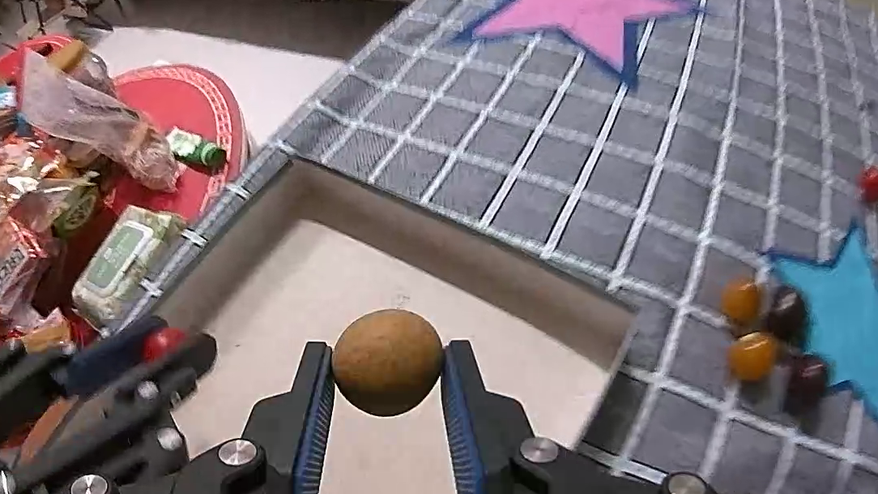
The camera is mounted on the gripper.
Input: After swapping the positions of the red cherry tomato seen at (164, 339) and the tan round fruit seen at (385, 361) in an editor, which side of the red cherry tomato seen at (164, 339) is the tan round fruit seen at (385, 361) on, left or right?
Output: left
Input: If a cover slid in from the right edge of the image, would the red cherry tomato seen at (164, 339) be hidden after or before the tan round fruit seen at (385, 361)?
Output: after
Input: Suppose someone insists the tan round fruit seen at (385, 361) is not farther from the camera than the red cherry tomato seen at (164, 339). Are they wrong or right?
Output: right
